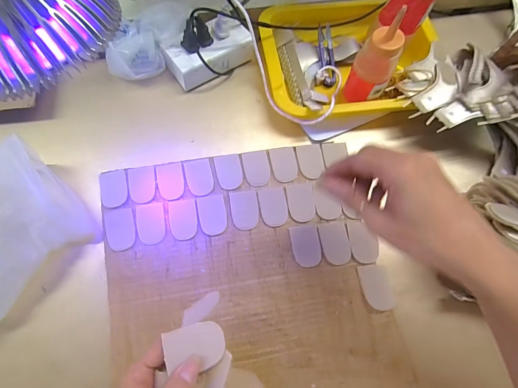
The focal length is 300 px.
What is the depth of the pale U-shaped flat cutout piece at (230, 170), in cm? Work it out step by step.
Endpoints: (225, 155), (233, 190)
Physical size ≈ 4.5 cm
Apparent size = √((233 − 225)² + (190 − 155)²) = 36 px
Depth = focal length × physical size ÷ apparent size = 300 × 4.5 ÷ 36 = 37.5 cm
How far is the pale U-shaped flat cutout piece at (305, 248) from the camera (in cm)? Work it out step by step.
Endpoints: (301, 224), (310, 267)
Physical size ≈ 5.1 cm
Apparent size = √((310 − 301)² + (267 − 224)²) = 44 px
Depth = focal length × physical size ÷ apparent size = 300 × 5.1 ÷ 44 = 34.8 cm
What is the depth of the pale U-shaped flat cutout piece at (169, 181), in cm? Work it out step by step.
Endpoints: (170, 163), (169, 200)
Physical size ≈ 4.7 cm
Apparent size = √((170 − 169)² + (200 − 163)²) = 37 px
Depth = focal length × physical size ÷ apparent size = 300 × 4.7 ÷ 37 = 38.1 cm
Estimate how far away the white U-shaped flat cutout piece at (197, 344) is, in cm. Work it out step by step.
Endpoints: (162, 351), (225, 342)
Physical size ≈ 4.9 cm
Apparent size = √((225 − 162)² + (351 − 342)²) = 64 px
Depth = focal length × physical size ÷ apparent size = 300 × 4.9 ÷ 64 = 23.0 cm
